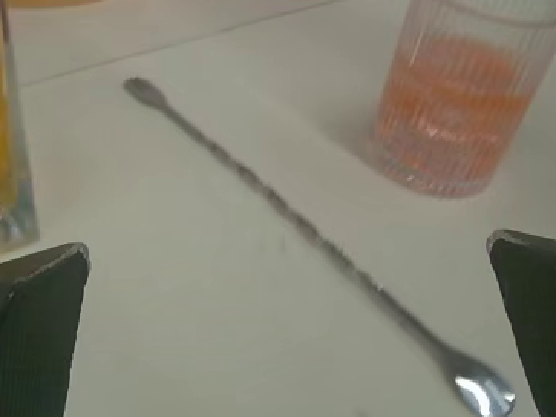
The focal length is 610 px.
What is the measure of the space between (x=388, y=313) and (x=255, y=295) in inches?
2.18

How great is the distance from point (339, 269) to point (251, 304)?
4.5cm

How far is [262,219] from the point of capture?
287 mm

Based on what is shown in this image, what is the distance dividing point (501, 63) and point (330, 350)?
5.43 inches

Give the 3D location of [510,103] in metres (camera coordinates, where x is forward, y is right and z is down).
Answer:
(0.275, 0.103, -0.047)

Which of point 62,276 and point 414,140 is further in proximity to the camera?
point 414,140

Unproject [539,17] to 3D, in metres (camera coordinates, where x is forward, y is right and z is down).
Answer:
(0.284, 0.120, -0.088)

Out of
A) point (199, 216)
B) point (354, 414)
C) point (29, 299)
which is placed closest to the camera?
point (29, 299)

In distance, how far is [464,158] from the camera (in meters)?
0.290

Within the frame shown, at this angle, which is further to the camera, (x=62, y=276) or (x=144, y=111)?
(x=144, y=111)

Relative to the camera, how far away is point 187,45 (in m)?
0.408

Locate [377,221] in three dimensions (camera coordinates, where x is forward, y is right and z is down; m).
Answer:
(0.296, 0.048, 0.006)

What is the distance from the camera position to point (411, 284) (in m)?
0.268

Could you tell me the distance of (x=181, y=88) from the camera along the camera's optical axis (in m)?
0.364

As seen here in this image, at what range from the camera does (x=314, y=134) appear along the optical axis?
1.124 ft

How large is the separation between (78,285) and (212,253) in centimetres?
17.3

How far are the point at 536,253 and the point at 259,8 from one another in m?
0.408

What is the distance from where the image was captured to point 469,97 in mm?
269

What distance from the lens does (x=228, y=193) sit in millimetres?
298

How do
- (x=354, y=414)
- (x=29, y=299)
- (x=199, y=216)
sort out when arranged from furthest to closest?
(x=199, y=216)
(x=354, y=414)
(x=29, y=299)

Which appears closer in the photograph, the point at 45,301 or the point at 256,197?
the point at 45,301

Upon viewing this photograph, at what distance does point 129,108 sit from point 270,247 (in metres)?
0.130

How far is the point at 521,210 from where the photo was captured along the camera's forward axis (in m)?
0.316
